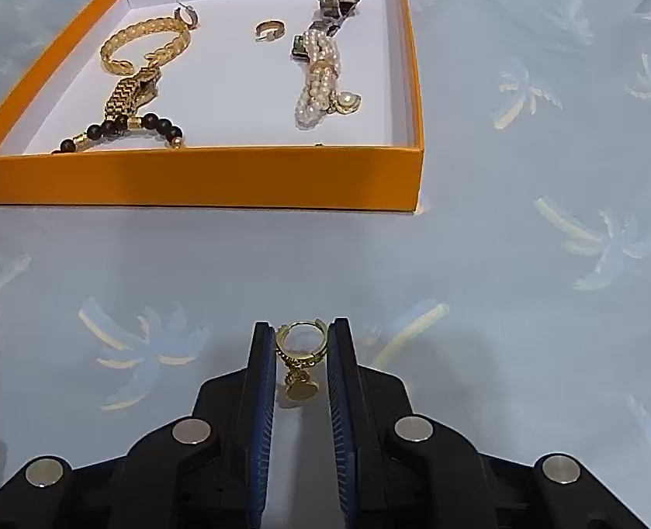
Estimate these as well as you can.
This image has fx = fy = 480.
Input: Camera-to-spot at (x=67, y=437) range (millimeters)?
Output: 136 millimetres
Input: Of the spot at (x=500, y=216) and the spot at (x=612, y=373), which has the smaller depth?
Output: the spot at (x=612, y=373)
Input: In this picture, how far from the camera is the spot at (x=511, y=172) (millimeters)?
Output: 189 millimetres
Input: The spot at (x=565, y=112) vs the spot at (x=81, y=394): is the first one nearer the camera? (yes/no)
Output: no
Input: what is distance between the spot at (x=500, y=216) and the spot at (x=300, y=317)
Give it in millimeters.
Output: 86 millimetres
Input: From this vantage point, how far off is the spot at (x=300, y=317) (millimeters)?
Output: 159 millimetres
